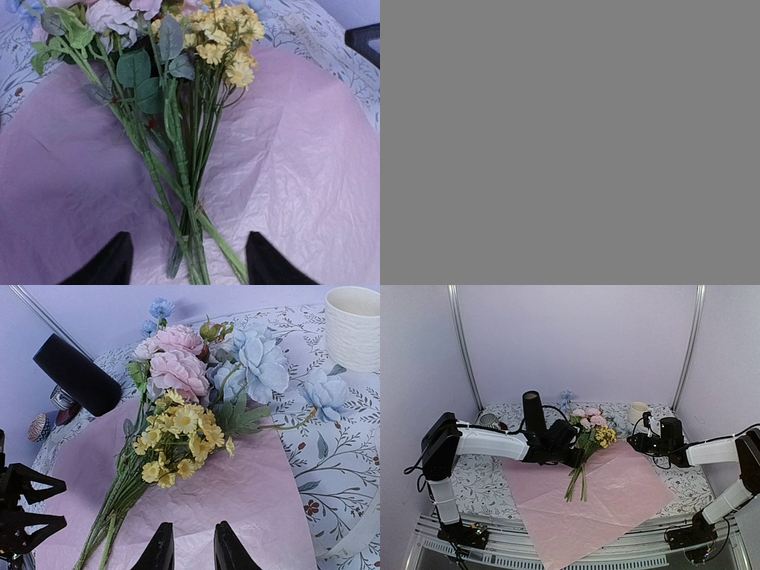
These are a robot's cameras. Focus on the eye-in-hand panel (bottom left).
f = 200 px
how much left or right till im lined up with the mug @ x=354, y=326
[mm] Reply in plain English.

Roughly 181 mm right.

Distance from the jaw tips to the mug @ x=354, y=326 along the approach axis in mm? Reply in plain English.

I'd say 123 mm.

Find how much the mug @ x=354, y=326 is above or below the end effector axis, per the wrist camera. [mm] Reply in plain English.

Roughly 122 mm up.

